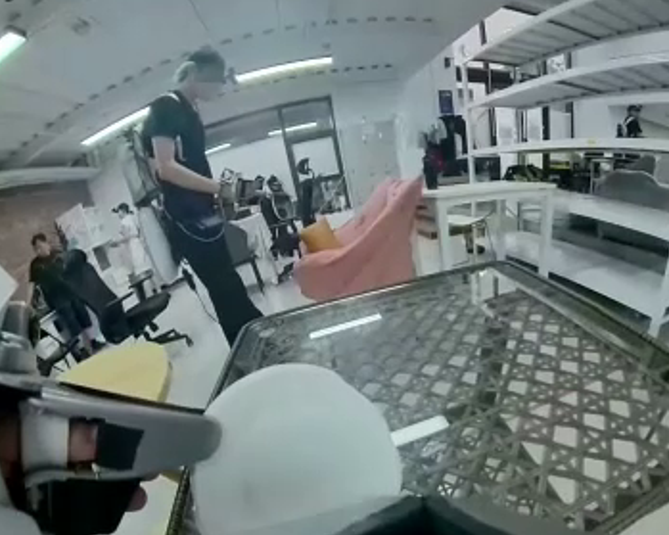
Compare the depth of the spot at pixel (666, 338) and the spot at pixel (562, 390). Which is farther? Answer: spot at pixel (666, 338)
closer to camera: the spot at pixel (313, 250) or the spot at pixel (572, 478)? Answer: spot at pixel (572, 478)
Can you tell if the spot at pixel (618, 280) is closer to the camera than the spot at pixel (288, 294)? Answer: Yes
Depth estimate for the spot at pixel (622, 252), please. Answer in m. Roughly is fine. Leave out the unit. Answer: 1.5
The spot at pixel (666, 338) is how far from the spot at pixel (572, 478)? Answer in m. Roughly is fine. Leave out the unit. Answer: 1.9
